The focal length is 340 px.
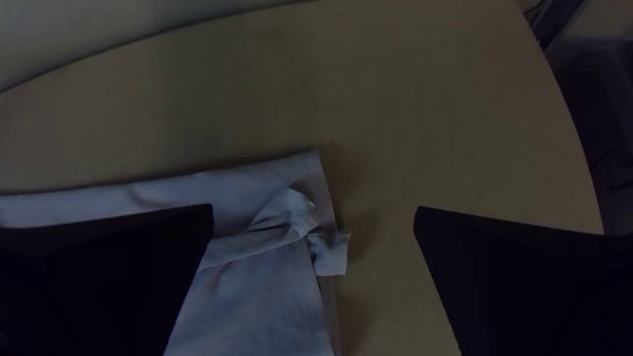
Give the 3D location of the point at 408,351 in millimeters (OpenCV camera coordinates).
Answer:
(77, 151, 253)

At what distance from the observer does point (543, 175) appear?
0.278 m

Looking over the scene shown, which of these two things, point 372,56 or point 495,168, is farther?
point 372,56

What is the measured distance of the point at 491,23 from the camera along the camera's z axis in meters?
0.320

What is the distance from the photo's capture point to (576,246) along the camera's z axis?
50mm

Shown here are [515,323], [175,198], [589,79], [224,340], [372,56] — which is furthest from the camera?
[589,79]

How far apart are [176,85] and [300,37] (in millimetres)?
140

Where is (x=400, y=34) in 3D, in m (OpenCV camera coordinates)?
(0.089, -0.148, 0.322)

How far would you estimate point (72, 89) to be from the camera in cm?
33.0

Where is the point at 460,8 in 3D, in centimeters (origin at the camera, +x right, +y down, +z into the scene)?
(16.9, -19.1, 32.7)

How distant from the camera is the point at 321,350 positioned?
0.256 m

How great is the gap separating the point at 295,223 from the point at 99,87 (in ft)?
0.935

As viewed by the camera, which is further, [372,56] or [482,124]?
[372,56]

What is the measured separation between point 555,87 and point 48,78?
0.642 meters

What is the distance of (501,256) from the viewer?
65mm

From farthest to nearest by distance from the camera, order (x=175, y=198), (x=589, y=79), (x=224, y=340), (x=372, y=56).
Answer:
(x=589, y=79) → (x=372, y=56) → (x=175, y=198) → (x=224, y=340)

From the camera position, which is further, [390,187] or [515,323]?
[390,187]

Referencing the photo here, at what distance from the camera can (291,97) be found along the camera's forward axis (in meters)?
0.310

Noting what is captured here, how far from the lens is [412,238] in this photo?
275 mm

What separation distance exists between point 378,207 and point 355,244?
0.037 m

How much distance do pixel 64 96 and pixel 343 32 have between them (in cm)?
35.2

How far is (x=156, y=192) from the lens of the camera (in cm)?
28.3

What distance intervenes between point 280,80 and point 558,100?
11.98 inches
